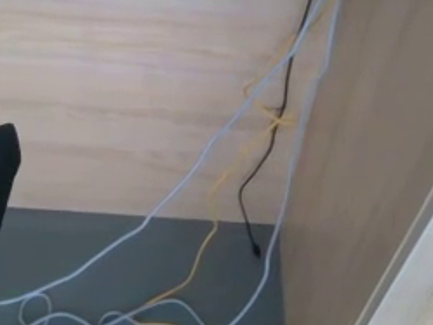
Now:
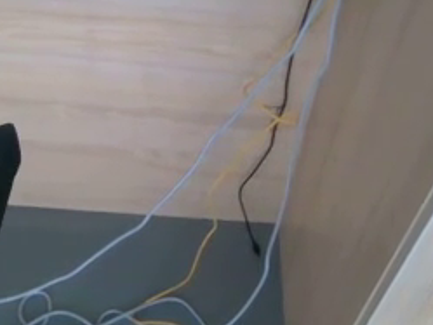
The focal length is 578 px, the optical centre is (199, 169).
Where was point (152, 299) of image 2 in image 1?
[152, 301]
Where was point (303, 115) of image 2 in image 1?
[303, 117]
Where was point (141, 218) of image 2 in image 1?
[141, 219]
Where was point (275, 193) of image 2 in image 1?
[275, 195]
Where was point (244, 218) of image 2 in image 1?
[244, 219]
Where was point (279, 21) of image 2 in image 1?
[278, 24]
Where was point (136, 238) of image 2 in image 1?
[136, 240]
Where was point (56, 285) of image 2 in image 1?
[56, 287]
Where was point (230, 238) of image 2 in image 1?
[230, 240]
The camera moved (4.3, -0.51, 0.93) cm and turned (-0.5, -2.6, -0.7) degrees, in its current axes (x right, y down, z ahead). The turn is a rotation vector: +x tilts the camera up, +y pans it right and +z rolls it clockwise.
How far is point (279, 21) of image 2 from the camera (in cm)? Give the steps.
In image 1: (278, 24)
Lens distortion: small
Corrected for the turn = (278, 24) rotated by (0.5, 2.6, 0.7) degrees = (307, 19)
Parallax in x = 307 − 279 = 28 px
Pixels from centre = 307 − 199 = 108 px
Depth = (focal length × move right − pixels from centre × move ahead) / parallax = (578 × 4.3 − 108 × 0.93) / 28 = (2485.4 − 100.44) / 28 = 2384.96 / 28 = 85.2 cm
